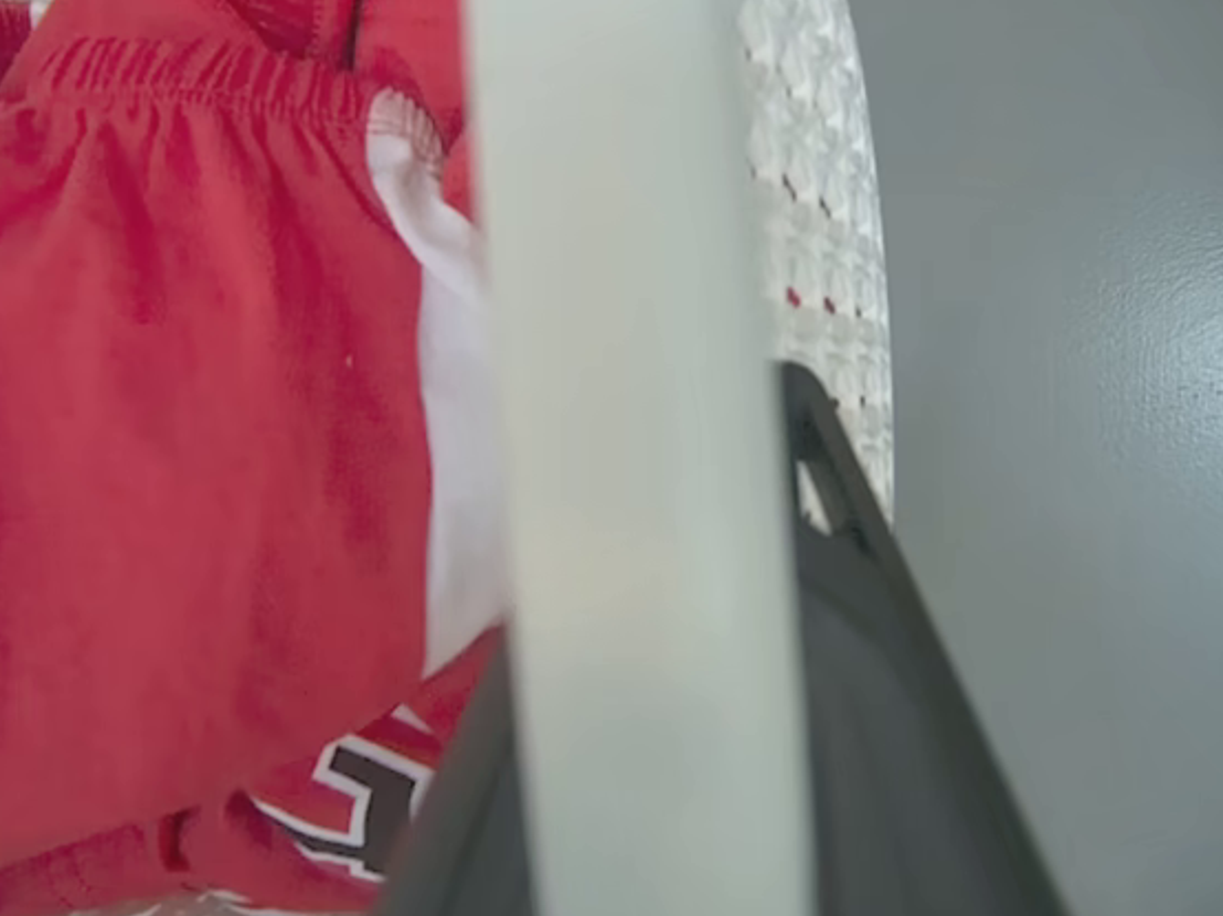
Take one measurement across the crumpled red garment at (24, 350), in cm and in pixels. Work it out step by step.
Physical size: about 16.8 cm
Edge pixels: (3, 1), (59, 915)
Apparent size = sqrt((59 - 3)^2 + (915 - 1)^2) = 916 px
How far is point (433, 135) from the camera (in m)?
0.162
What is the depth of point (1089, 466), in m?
0.181
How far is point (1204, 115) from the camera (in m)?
0.174
